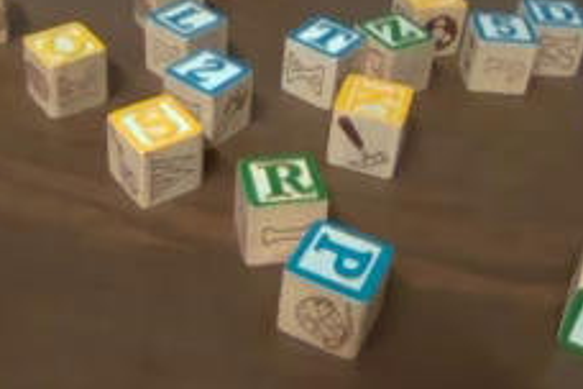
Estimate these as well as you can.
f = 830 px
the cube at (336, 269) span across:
3.3 cm.
